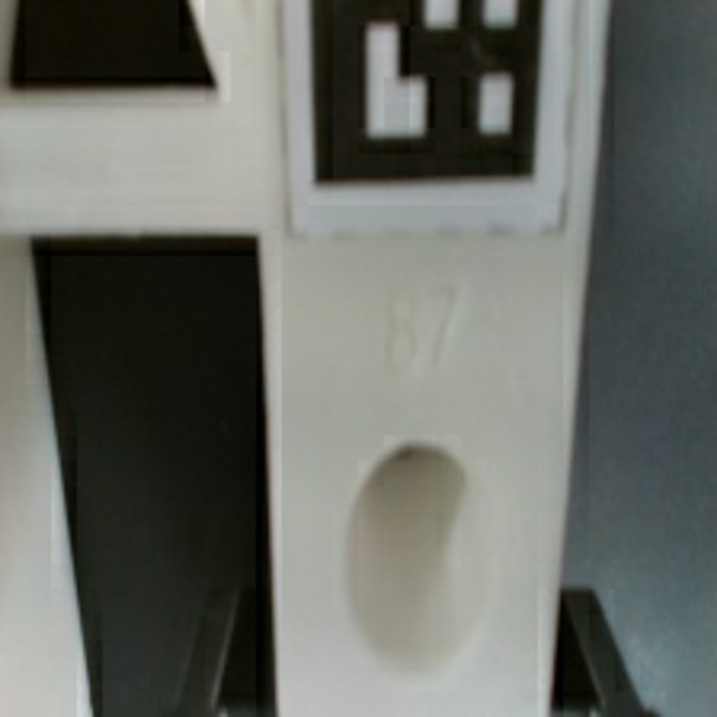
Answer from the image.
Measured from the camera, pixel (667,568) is 4 in away.
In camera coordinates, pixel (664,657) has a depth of 4 in.
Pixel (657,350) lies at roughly 3 in from the camera.
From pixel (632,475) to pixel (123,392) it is 3 in.
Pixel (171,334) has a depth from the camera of 3 in.
